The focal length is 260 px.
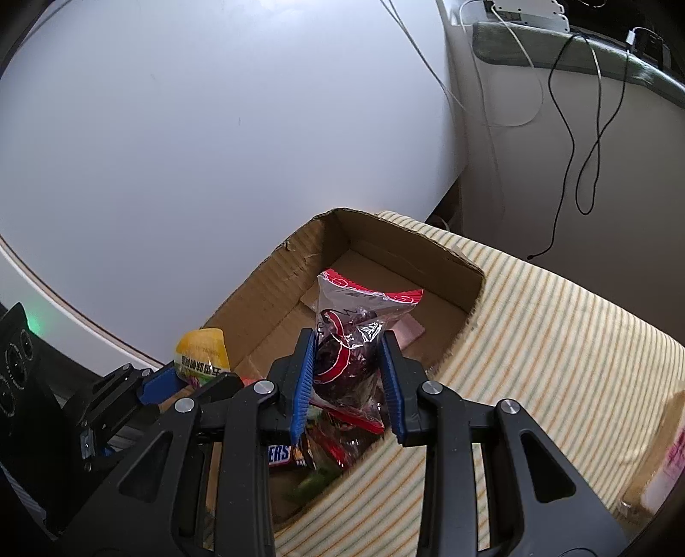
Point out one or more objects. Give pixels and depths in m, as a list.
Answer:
- round white table [214,150]: 0.175 m
- striped cloth [557,343]: 0.155 m

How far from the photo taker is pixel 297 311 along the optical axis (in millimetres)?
263

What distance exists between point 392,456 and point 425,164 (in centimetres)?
40.5

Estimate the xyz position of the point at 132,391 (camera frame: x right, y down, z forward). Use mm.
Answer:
(-129, 73, 109)

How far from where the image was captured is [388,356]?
0.319 ft

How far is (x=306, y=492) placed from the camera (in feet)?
0.45

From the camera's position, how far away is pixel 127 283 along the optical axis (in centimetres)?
15.9

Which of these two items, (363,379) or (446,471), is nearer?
(446,471)

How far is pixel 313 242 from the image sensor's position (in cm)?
25.9

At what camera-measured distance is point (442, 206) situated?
0.58 m

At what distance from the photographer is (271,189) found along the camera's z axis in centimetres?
22.8

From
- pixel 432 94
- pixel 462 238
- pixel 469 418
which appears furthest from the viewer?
pixel 432 94

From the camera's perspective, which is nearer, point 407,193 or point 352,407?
point 352,407

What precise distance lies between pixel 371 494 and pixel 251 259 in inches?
9.01

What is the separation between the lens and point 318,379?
0.352ft

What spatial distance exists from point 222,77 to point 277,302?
0.21 m

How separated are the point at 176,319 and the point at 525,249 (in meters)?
0.69

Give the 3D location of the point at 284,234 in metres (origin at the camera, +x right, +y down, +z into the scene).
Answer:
(-0.059, -0.036, 0.258)
